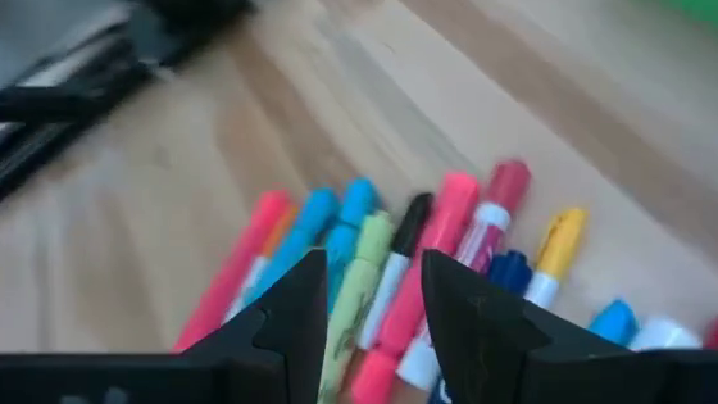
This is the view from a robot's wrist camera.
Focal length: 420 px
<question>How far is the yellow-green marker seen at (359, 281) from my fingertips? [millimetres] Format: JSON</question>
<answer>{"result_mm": 112}</answer>
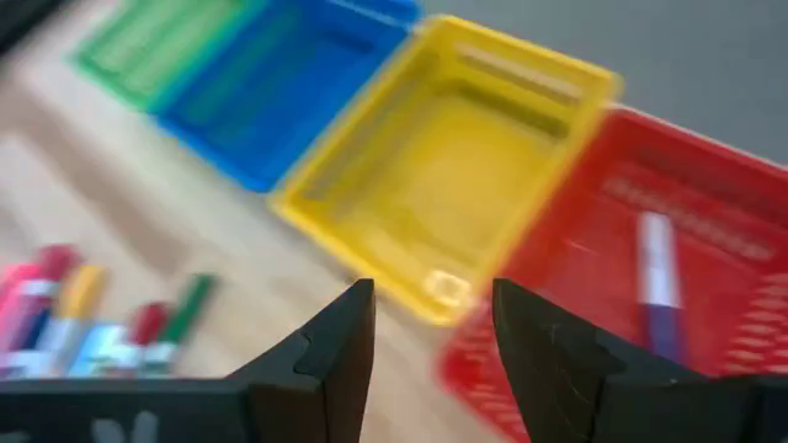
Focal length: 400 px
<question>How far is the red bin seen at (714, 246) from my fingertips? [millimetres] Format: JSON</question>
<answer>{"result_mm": 181}</answer>
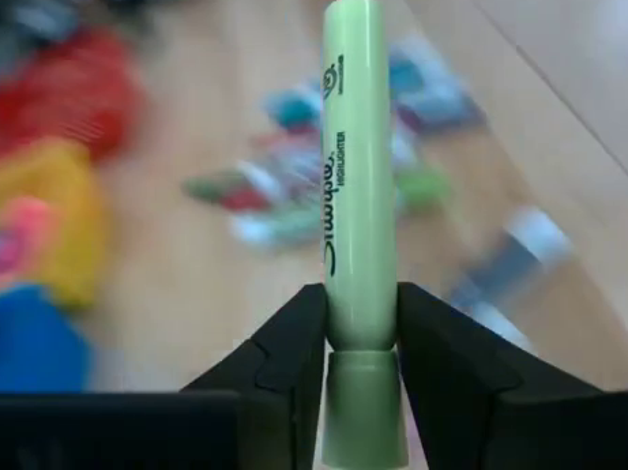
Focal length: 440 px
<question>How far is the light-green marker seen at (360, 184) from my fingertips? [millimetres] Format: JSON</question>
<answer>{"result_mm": 30}</answer>
